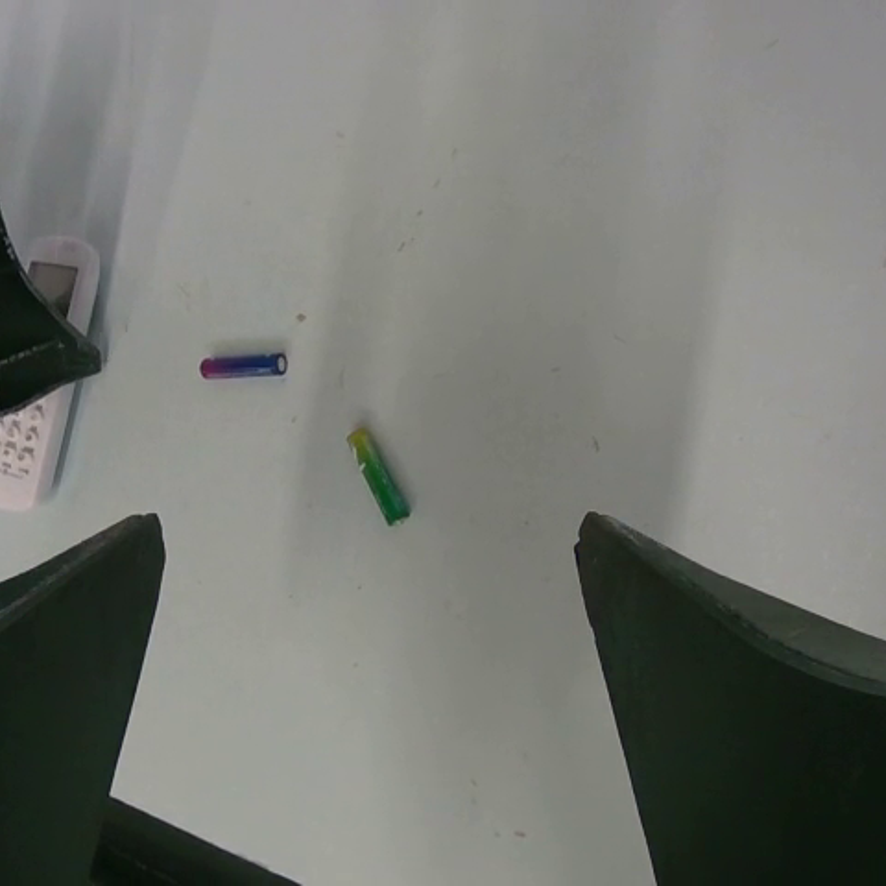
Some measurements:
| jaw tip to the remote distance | 29.0 centimetres |
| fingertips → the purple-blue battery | 20.3 centimetres |
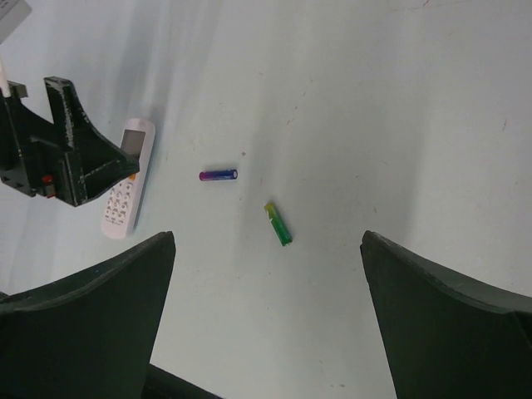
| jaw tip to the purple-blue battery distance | 21.4 centimetres |
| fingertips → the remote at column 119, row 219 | 29.1 centimetres |
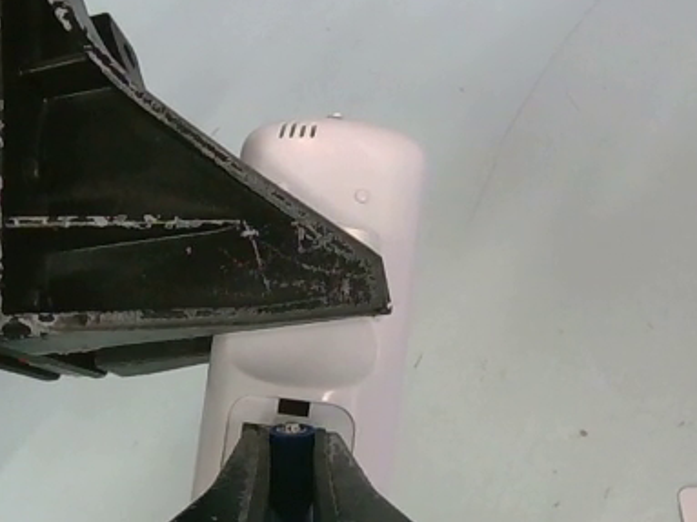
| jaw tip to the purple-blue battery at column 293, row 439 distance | 0.9 centimetres |
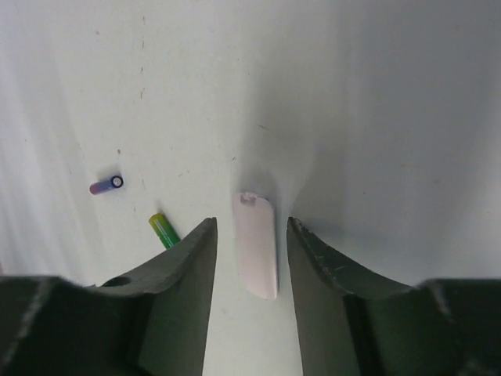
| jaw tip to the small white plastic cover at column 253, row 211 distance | 1.9 centimetres |
